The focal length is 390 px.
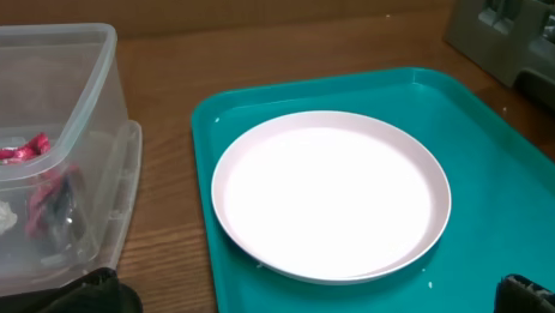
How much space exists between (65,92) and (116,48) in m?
0.210

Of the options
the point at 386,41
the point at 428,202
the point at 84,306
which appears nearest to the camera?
the point at 84,306

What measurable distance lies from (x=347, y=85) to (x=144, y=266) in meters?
0.285

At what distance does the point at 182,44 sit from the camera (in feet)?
1.820

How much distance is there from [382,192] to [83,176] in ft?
0.713

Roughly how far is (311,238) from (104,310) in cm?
20.5

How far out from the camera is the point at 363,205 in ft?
1.006

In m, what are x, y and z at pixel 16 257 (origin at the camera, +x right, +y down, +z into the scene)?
(-0.159, 0.062, 0.251)

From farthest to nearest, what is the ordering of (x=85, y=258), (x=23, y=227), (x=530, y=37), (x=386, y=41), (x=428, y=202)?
(x=386, y=41) → (x=530, y=37) → (x=428, y=202) → (x=85, y=258) → (x=23, y=227)

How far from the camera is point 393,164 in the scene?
13.29 inches

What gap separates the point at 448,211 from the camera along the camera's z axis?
0.280 m

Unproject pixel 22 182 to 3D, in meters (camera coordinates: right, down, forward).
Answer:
(-0.126, 0.013, 0.203)

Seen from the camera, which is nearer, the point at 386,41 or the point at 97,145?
the point at 97,145

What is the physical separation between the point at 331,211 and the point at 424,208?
0.242 ft

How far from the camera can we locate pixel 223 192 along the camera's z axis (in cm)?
30.8

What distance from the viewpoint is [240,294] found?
0.256 m

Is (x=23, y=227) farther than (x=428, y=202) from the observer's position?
No

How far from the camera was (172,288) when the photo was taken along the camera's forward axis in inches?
10.37

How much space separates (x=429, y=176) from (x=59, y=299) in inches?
11.41

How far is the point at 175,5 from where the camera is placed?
0.561 metres

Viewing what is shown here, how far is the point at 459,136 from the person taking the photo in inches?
14.94

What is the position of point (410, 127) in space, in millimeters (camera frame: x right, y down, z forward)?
(137, -30, 391)

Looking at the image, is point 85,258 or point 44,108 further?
point 44,108
